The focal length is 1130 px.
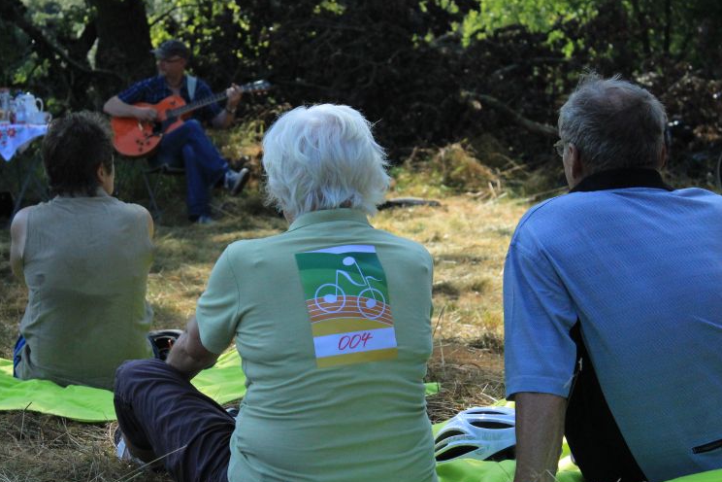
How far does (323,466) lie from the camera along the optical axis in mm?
2550

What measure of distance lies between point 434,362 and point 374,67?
24.2 ft

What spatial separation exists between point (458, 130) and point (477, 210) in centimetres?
236

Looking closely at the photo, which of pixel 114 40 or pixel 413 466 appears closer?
pixel 413 466

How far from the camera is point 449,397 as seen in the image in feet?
14.1

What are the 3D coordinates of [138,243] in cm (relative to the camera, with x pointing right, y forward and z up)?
(-81, 409, -1)

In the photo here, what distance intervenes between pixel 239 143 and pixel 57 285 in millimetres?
7850

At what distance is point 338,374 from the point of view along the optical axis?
2.52 m

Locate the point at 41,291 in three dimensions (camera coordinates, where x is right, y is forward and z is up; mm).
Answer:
(-1141, 4009, -178)

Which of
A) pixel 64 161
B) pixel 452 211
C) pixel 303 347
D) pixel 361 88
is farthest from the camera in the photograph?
pixel 361 88

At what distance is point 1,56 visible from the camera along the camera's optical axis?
11.3 metres

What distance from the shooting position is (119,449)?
3.42 meters

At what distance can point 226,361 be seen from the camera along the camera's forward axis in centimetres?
491

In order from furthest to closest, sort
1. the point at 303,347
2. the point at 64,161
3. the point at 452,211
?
the point at 452,211
the point at 64,161
the point at 303,347

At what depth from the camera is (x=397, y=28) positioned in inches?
467

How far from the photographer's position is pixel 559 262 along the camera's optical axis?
8.32 ft

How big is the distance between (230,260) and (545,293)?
71 cm

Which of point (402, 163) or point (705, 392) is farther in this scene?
point (402, 163)

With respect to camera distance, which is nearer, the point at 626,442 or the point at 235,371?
the point at 626,442

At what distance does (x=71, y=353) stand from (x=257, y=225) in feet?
17.3

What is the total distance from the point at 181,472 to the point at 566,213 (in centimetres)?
121

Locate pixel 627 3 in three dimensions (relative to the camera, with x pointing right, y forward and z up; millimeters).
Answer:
(3456, 14625, 3079)

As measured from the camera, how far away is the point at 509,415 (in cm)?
342
